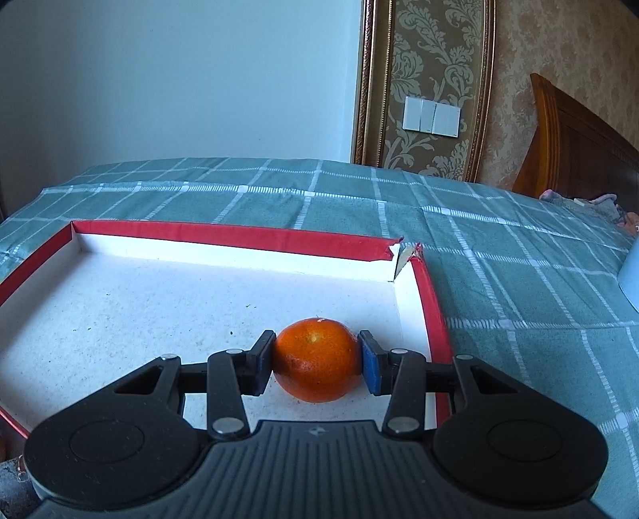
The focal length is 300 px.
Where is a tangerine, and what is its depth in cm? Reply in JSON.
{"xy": [316, 359], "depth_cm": 11.5}
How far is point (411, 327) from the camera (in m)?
0.177
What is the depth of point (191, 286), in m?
0.205
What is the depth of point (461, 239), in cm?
30.0
